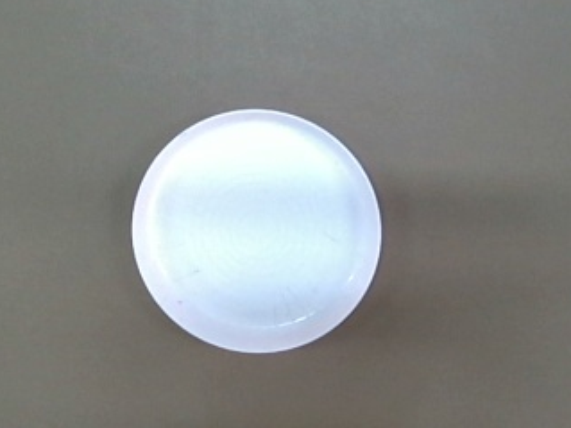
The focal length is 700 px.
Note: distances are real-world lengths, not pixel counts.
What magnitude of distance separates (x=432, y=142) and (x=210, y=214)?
0.176 meters

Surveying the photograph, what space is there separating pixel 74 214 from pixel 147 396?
0.158 m

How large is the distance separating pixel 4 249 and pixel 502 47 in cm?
40.8

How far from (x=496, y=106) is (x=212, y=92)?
0.211 metres

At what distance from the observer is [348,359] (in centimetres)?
54.8

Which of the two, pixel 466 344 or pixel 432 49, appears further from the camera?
pixel 466 344

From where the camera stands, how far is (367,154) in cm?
52.0

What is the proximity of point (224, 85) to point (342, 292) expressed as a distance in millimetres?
179

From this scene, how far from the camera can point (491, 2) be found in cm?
49.9

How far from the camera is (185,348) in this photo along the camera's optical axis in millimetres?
553

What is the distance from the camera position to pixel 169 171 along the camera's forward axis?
51.8 centimetres

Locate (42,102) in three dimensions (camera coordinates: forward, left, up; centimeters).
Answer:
(52.4, 18.1, 8.3)

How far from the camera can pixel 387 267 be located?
535mm

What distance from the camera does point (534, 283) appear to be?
531 millimetres

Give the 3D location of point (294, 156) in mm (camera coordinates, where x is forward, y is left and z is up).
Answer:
(515, -7, 42)

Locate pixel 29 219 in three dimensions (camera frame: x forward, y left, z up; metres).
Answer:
(0.540, 0.197, -0.004)

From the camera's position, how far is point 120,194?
53.4cm

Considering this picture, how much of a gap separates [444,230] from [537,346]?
122mm

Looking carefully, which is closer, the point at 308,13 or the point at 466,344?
the point at 308,13

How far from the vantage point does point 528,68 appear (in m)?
0.505
